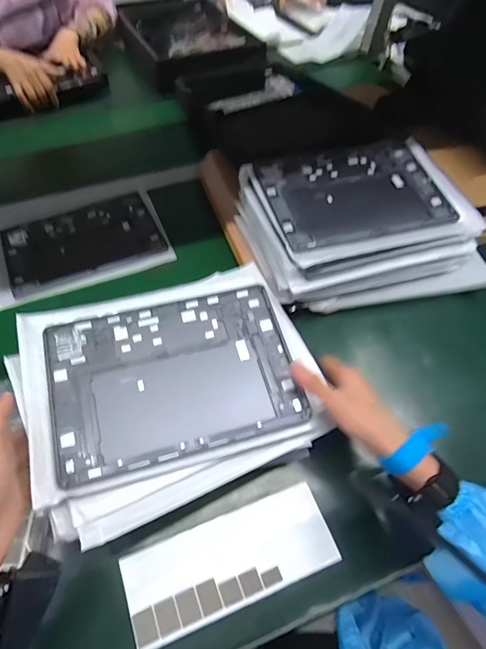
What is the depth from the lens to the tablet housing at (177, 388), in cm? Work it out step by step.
Edge pixels: (51, 420), (289, 352)
Physical size across the line of sight ≈ 26.4 cm
Size in pixels = √((289 − 51)² + (420 − 352)²) = 248 px
Focal length ≈ 370 px
Distance from the camera = focal length × physical size / size in pixels = 370 × 26.4 / 248 = 39.4 cm
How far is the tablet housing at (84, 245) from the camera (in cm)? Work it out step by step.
Edge pixels: (5, 265), (154, 218)
Physical size across the line of sight ≈ 27.2 cm
Size in pixels = √((154 − 5)² + (265 − 218)²) = 156 px
Distance from the camera = focal length × physical size / size in pixels = 370 × 27.2 / 156 = 64.5 cm
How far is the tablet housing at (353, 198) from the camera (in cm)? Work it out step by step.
Edge pixels: (250, 169), (458, 219)
Physical size across the line of sight ≈ 31.4 cm
Size in pixels = √((458 − 250)² + (219 − 169)²) = 214 px
Distance from the camera = focal length × physical size / size in pixels = 370 × 31.4 / 214 = 54.3 cm
